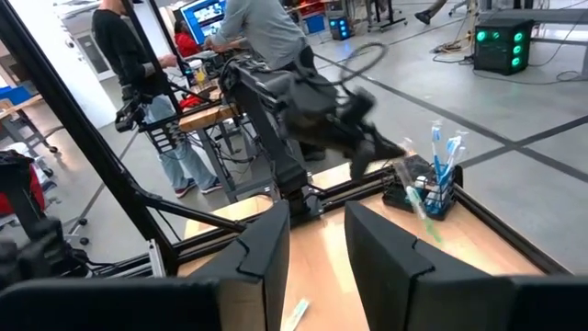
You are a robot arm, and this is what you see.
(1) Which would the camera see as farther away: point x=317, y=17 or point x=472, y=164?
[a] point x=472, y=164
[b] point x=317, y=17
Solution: b
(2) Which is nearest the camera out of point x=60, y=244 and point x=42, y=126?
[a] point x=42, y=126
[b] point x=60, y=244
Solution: b
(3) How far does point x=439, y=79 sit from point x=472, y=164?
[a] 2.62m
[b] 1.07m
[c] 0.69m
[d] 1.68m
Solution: d
